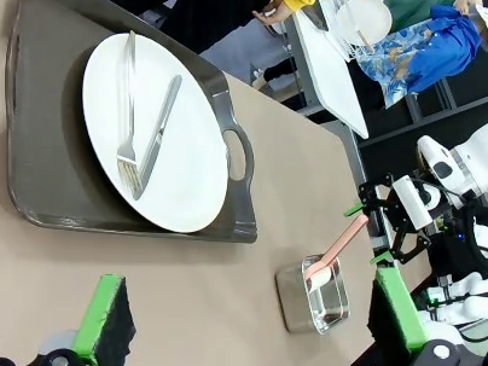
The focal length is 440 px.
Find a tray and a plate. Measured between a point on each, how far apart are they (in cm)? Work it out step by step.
Tray: pixel (61, 190), depth ≈ 38.5 cm
Plate: pixel (185, 193), depth ≈ 53.1 cm
Offset in the image plane ≈ 10.0 cm
Depth offset = 53.1 - 38.5 = 14.6 cm
Straight-line distance = √(offset in the image plane² + depth offset²) = √(10.0² + 14.6²) = 17.7 cm
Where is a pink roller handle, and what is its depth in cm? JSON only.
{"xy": [319, 266], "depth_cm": 70.5}
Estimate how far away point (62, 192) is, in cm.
38.6
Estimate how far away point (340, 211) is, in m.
1.085
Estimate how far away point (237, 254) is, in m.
0.615
